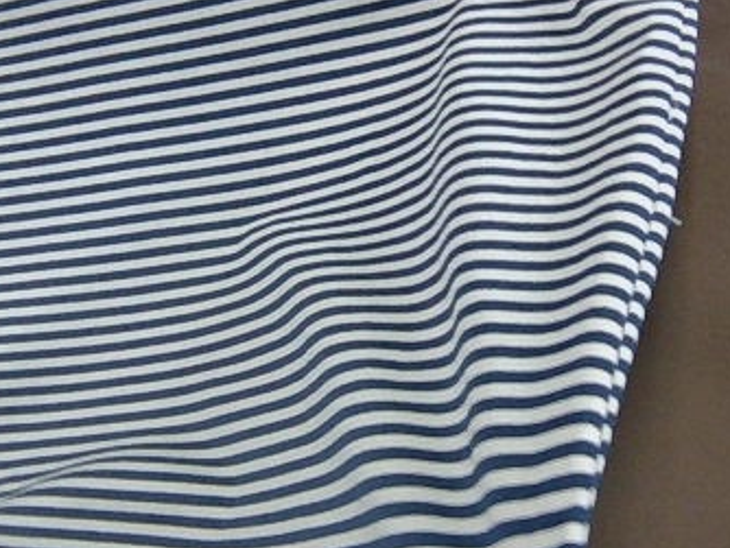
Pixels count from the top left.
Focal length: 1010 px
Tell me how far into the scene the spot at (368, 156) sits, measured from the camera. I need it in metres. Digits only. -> 0.318
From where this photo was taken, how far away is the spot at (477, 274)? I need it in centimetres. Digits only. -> 25.4
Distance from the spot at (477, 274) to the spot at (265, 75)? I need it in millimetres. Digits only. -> 125
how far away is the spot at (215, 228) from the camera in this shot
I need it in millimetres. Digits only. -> 344
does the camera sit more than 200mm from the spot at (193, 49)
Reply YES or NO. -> YES
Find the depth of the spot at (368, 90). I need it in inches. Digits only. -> 12.8
